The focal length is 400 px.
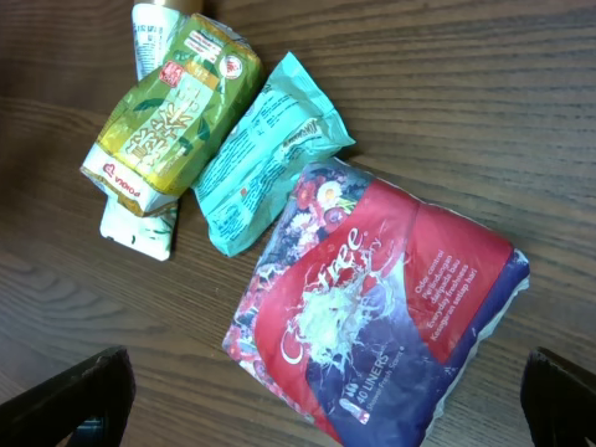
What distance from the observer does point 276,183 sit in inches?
10.36

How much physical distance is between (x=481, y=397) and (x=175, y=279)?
0.781 feet

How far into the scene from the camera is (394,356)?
0.192 meters

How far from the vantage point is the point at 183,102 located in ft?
0.892

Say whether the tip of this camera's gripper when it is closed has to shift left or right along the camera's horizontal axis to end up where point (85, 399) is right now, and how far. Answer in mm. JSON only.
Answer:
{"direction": "left", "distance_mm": 47}

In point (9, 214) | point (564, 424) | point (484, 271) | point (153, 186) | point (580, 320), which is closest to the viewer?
point (564, 424)

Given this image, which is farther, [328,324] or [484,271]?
[328,324]

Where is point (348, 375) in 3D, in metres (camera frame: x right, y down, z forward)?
(0.026, 0.077, 0.202)

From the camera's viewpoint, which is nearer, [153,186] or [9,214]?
[153,186]

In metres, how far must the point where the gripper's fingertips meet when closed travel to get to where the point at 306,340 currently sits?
0.115

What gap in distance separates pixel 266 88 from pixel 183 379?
0.232 metres

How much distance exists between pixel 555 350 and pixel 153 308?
0.961ft

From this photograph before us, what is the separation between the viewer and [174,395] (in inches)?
13.03

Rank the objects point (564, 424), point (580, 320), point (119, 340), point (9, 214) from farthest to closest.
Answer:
point (9, 214)
point (119, 340)
point (580, 320)
point (564, 424)

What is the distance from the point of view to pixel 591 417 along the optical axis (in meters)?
0.067

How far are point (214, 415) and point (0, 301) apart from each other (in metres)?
0.294

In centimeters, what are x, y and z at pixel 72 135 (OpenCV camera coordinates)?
(-21.6, -8.5, 40.2)

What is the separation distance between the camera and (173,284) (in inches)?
13.18

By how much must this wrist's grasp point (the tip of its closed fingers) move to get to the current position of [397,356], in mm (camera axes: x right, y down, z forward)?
(42, 30, 97)

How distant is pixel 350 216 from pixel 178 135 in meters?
0.135

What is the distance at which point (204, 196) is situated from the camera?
286mm

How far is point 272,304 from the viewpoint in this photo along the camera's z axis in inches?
8.76

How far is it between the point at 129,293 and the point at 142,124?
0.158 meters

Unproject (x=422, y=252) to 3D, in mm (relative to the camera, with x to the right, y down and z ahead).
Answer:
(59, 14, 187)

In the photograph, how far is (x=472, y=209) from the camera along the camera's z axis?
0.229m

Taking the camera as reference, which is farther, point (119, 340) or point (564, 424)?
point (119, 340)

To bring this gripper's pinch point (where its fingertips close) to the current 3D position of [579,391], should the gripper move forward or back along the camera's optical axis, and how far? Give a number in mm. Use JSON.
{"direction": "back", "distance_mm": 25}
